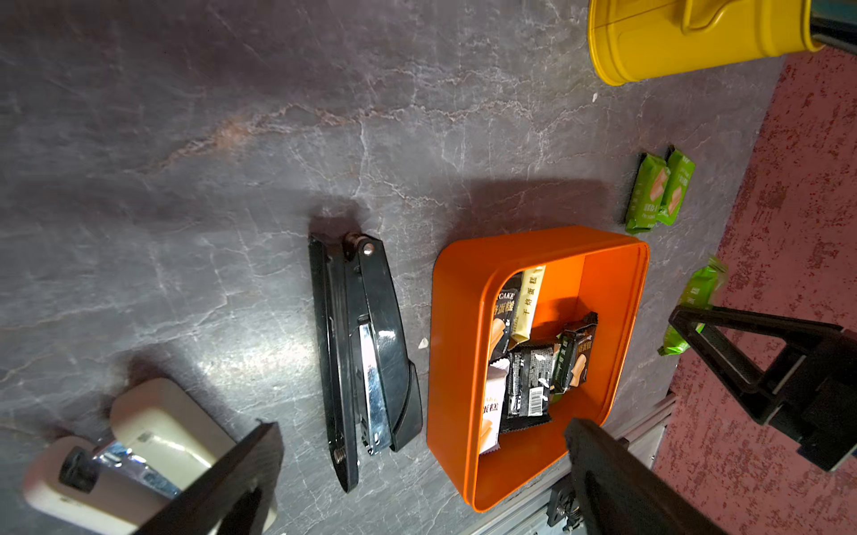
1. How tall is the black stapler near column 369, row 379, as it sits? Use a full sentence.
The black stapler near column 369, row 379 rises 3.6 cm from the work surface.
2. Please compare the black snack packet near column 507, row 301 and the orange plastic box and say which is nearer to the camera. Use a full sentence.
Comparing how far the black snack packet near column 507, row 301 and the orange plastic box are from the camera, the nearer is the black snack packet.
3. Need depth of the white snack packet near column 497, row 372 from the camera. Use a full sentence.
In camera coordinates, the white snack packet near column 497, row 372 has a depth of 23.4 cm.
